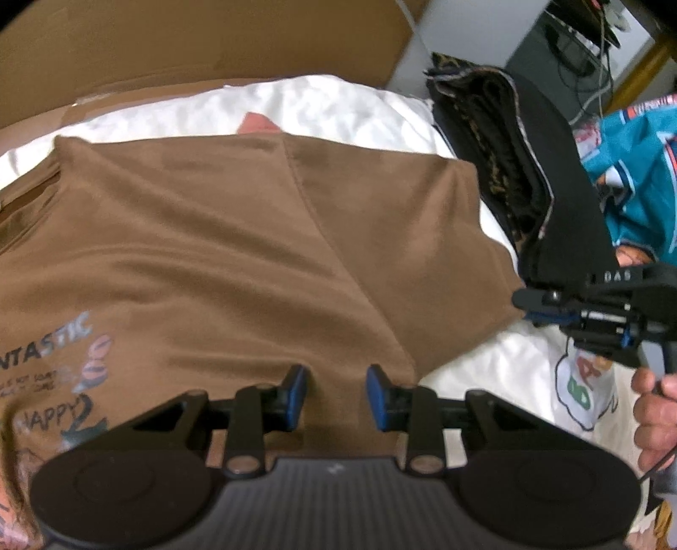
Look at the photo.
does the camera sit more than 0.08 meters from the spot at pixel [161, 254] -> yep
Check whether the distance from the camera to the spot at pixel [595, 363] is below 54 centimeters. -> yep
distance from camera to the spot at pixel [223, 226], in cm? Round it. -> Close to 20 centimeters.
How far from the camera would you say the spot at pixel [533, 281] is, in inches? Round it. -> It's 9 inches away.
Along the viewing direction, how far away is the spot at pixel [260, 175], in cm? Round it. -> 22 centimeters or so.
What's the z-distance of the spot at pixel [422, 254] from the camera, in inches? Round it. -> About 9 inches from the camera.
